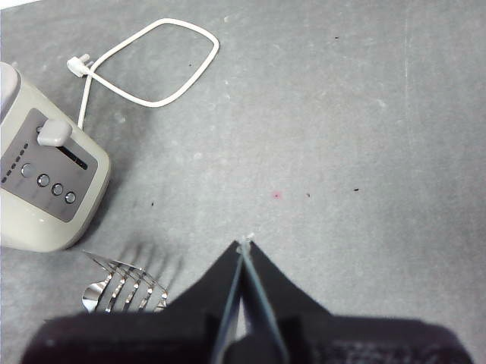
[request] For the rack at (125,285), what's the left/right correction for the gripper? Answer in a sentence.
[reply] Lining my fingers up with the rack takes a sideways move of 0.139 m to the left.
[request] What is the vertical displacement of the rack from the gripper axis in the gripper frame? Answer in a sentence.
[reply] From the hand camera's perspective, the rack is offset from the gripper centerline by 0.178 m down.
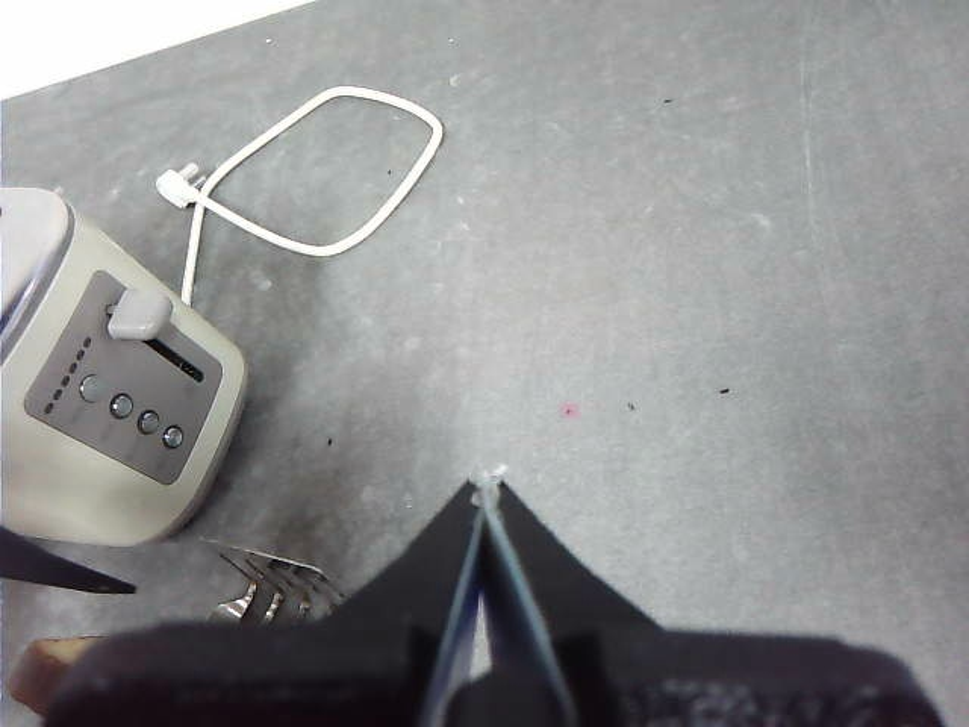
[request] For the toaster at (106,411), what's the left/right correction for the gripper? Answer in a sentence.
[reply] Lining my fingers up with the toaster at (106,411) takes a sideways move of 0.202 m to the left.
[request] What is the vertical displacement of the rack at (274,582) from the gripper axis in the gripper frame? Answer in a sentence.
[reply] From the hand camera's perspective, the rack at (274,582) is offset from the gripper centerline by 0.195 m down.
